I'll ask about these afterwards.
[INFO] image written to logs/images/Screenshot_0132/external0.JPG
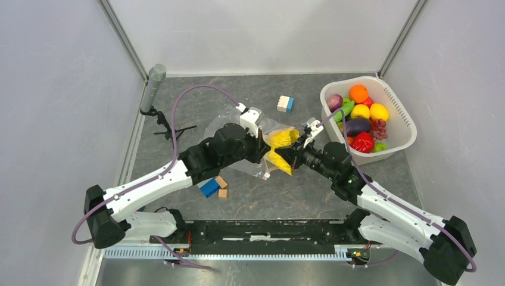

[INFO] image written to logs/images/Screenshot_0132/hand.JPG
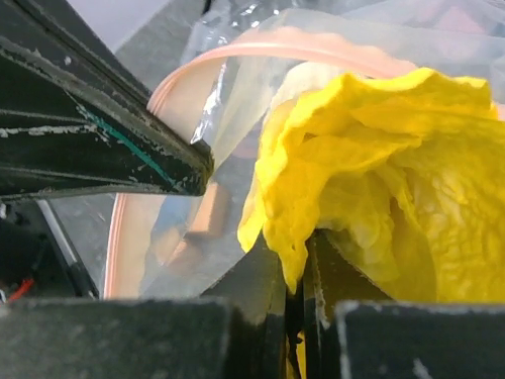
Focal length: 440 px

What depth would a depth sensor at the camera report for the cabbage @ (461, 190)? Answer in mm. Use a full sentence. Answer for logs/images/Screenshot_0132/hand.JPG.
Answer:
From where the picture was taken, the cabbage @ (461, 190) is about 126 mm away.
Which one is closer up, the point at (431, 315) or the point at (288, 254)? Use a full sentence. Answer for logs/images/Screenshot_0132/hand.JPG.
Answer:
Of the point at (431, 315) and the point at (288, 254), nearest the camera position is the point at (431, 315).
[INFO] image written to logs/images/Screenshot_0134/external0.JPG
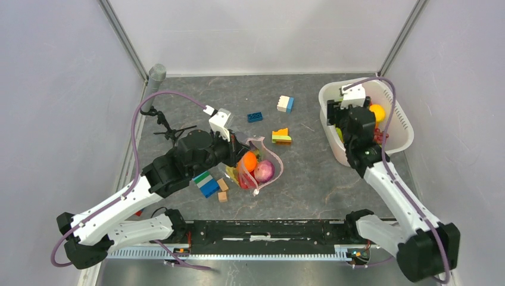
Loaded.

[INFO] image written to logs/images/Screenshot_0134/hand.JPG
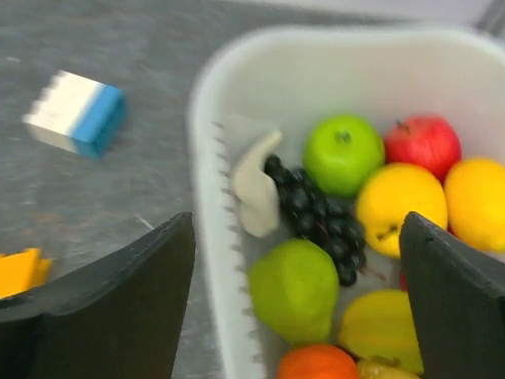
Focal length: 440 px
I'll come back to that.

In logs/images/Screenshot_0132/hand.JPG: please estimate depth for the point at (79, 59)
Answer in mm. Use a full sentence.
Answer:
The camera is separated from the point at (79, 59) by 123 mm.
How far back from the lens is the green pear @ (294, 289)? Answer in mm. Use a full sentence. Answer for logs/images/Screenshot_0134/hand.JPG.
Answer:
Looking through the camera, the green pear @ (294, 289) is about 324 mm away.
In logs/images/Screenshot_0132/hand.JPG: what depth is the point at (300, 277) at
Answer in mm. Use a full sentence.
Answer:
The camera sees the point at (300, 277) at a depth of 93 mm.
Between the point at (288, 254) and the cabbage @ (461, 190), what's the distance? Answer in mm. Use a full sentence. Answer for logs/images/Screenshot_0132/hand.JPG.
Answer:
The real-world distance between the point at (288, 254) and the cabbage @ (461, 190) is approximately 62 mm.
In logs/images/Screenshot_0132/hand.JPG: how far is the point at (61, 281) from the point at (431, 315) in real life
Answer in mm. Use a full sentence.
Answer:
Going straight from the point at (431, 315) to the point at (61, 281) covers 498 mm.
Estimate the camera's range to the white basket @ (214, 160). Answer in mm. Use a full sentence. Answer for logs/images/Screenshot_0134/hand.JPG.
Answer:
From the lens, the white basket @ (214, 160) is about 266 mm away.
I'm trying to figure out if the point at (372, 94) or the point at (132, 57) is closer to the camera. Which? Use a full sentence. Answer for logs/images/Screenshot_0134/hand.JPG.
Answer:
In the depth comparison of the point at (372, 94) and the point at (132, 57), the closer one is the point at (372, 94).
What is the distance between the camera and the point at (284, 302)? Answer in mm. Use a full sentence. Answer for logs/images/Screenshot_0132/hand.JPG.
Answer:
The z-distance from the camera to the point at (284, 302) is 79 mm.
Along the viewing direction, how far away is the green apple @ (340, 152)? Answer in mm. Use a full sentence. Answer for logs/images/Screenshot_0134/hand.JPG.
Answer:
The camera is separated from the green apple @ (340, 152) by 371 mm.
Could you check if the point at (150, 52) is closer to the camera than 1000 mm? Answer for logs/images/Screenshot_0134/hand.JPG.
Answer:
Yep
